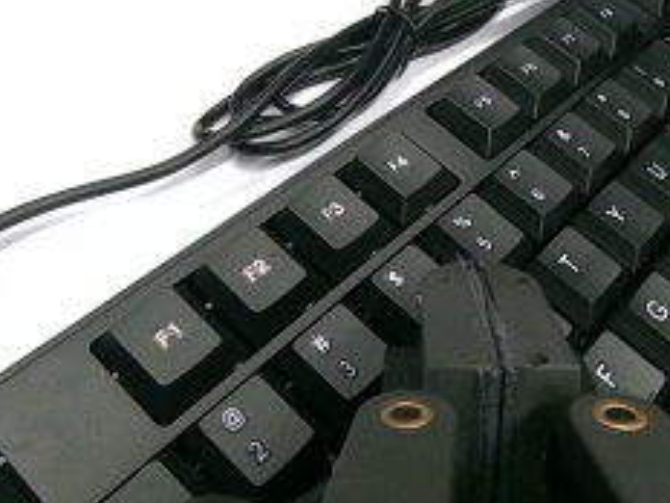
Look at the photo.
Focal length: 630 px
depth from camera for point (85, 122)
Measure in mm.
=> Its depth is about 161 millimetres.
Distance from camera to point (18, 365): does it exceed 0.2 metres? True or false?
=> false
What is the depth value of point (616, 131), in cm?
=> Around 14.4 centimetres.
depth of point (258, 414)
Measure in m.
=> That's 0.101 metres.
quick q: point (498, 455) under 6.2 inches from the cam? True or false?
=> true
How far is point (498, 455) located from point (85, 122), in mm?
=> Approximately 130 millimetres.
